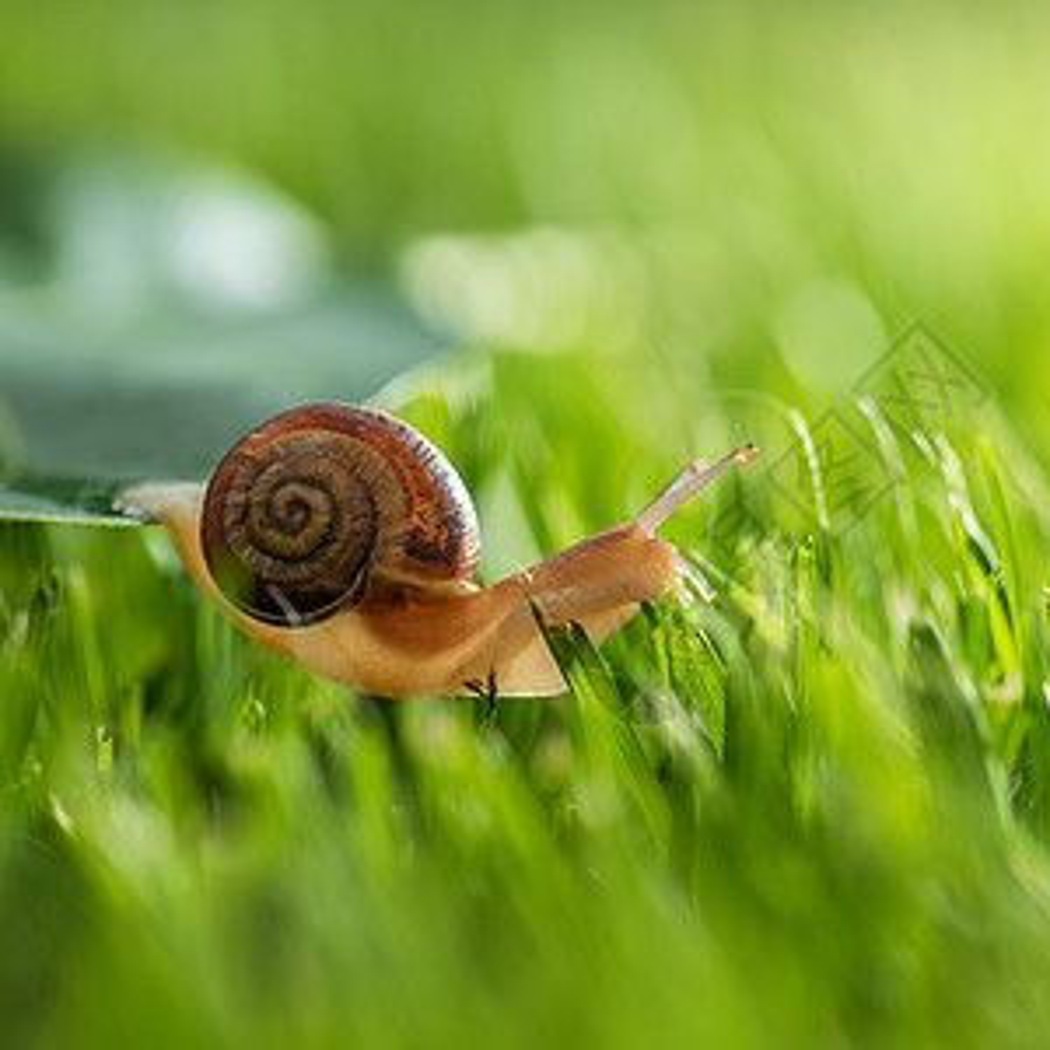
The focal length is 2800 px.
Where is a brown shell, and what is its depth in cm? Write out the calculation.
Position in the image: (334, 516)
Opposite edges: (204, 526), (467, 502)
Span in the image = √((467 - 204)² + (526 - 502)²) = 264 px
Real span ≈ 1.7 cm
Depth = focal length × real span / span in the image = 2800 × 1.7 / 264 = 18.0 cm
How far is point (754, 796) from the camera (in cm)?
15.8
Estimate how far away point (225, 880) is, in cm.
14.8
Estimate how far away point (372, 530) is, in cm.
18.3
